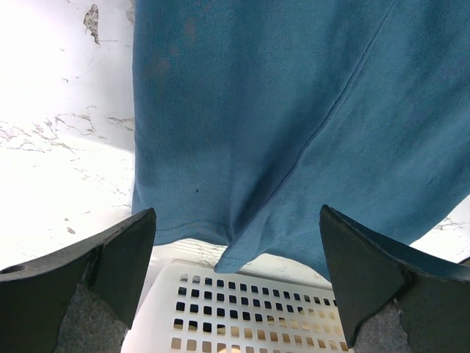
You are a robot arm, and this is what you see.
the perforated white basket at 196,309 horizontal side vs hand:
Left
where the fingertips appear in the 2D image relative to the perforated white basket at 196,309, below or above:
Above
